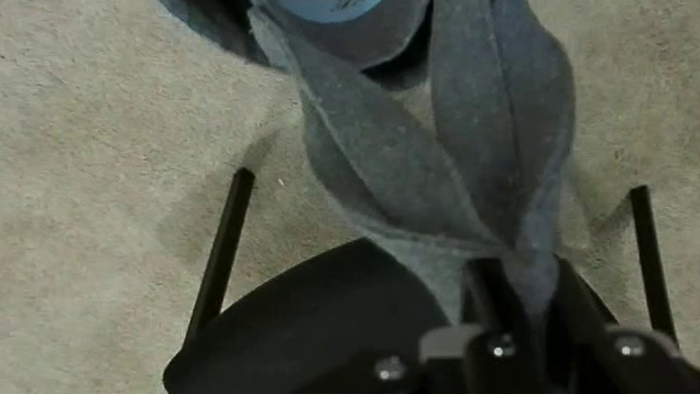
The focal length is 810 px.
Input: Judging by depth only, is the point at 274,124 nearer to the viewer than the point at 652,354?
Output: No
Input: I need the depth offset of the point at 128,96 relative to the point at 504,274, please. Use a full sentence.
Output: The camera's distance to the point at 128,96 is greater than its distance to the point at 504,274 by 1.0 m.
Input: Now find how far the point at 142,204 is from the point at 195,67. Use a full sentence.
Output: The distance from the point at 195,67 to the point at 142,204 is 0.3 m.
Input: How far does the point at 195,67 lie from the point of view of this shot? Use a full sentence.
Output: The point at 195,67 has a depth from the camera of 1.2 m.
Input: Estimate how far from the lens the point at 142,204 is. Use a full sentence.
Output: The distance from the camera to the point at 142,204 is 1.3 m.
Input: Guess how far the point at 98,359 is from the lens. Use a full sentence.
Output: The point at 98,359 lies at roughly 1.5 m from the camera.
